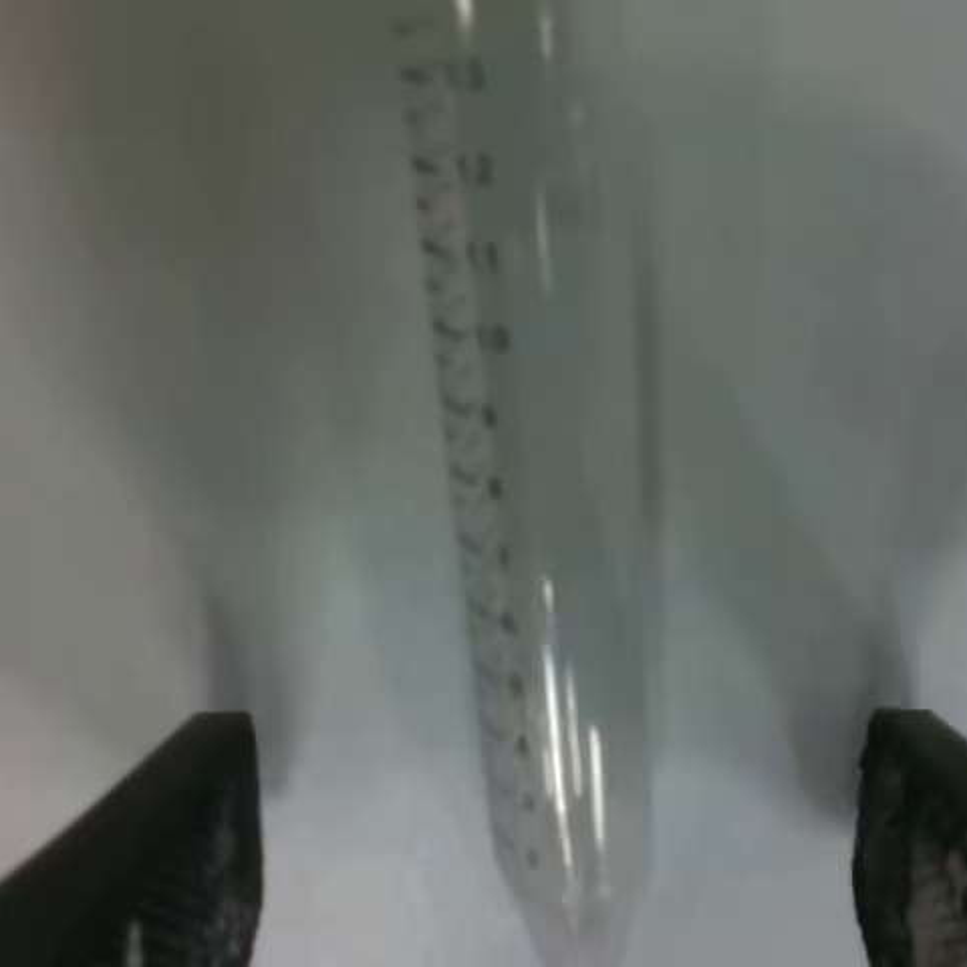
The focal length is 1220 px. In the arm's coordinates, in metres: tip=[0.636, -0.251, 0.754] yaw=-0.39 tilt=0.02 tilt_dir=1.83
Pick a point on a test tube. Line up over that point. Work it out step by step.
Test tube: pixel (524, 506)
Spot straight below the gripper: (540, 739)
Gap right in the image ~ -0.002 m
Gap up in the image ~ 0.026 m
Image right, in the arm's axes = (cos(yaw), sin(yaw)) = (cos(-0.39), sin(-0.39)) = (0.925, -0.380)
Image up, in the arm's axes = (-sin(yaw), cos(yaw)) = (0.380, 0.925)
Move = gap right * image right + gap up * image up = -0.002 * (0.925, -0.380) + 0.026 * (0.380, 0.925) = (0.008, 0.025) m
Goal = tip + move = (0.636, -0.251) + (0.008, 0.025) = (0.644, -0.226) m
Distance to move = sqrt(0.008**2 + 0.025**2) = 0.026 m
Lined up to begin with (within 0.02 m)? 0.026 >= 0.02, so no
